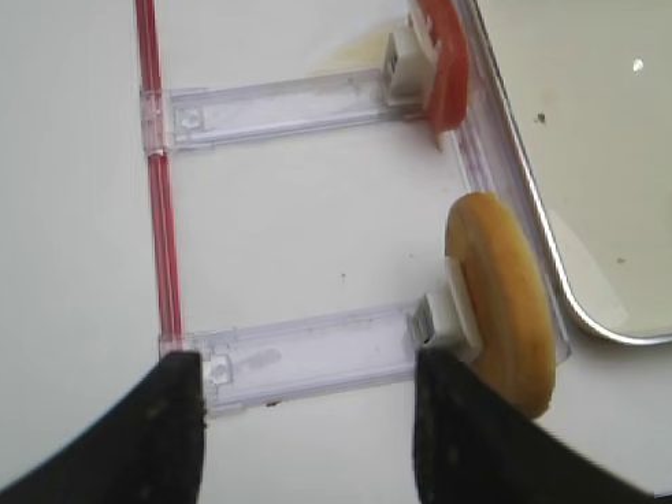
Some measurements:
Camera distance of the surface at (450,77), in centimetres?
=> 32cm
Camera distance of the surface at (408,36), in centimetres?
=> 33cm
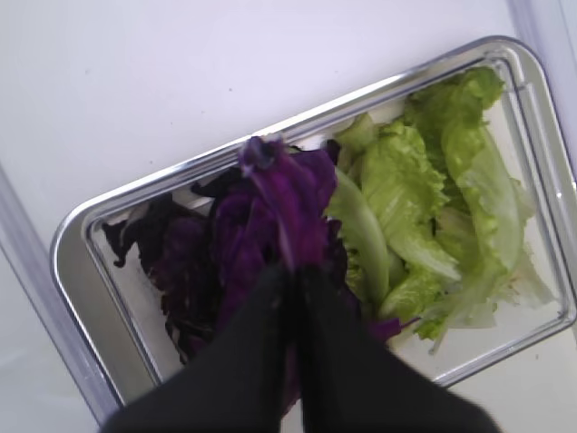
Camera distance of the surface at (484,239), in centimetres?
=> 20cm
Camera distance of the surface at (252,87), in centimetres?
=> 22cm
